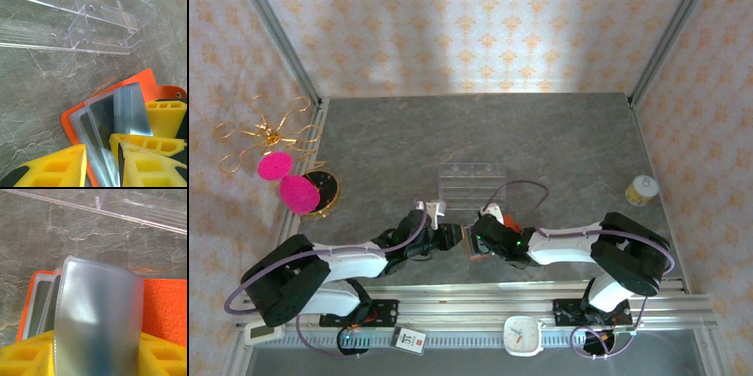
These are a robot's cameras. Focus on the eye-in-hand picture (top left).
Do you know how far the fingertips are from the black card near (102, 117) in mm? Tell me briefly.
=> About 49 mm from the black card near (102, 117).
